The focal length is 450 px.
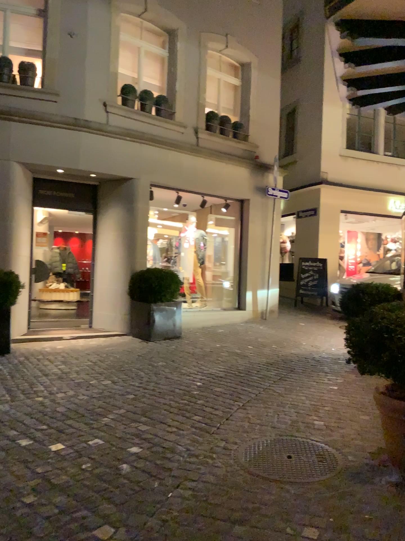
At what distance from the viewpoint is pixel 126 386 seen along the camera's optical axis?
439 cm

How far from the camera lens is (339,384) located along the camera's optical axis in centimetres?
452

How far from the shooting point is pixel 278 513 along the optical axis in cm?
229

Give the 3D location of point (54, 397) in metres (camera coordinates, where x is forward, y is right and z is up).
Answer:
(4.01, -1.32, -1.19)

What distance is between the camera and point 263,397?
13.6 feet

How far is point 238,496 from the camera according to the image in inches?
97.0

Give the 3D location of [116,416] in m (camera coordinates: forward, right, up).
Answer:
(3.61, -0.69, -1.22)

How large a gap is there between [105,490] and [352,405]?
2342 mm

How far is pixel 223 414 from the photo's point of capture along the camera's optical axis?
371cm

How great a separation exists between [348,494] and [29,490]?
1.77 meters

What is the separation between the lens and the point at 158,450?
3.01 meters

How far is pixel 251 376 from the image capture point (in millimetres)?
4840

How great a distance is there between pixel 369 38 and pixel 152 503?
3.52 meters

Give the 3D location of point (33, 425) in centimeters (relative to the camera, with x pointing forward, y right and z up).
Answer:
(338, -127, -121)

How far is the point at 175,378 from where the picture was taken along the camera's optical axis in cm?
473
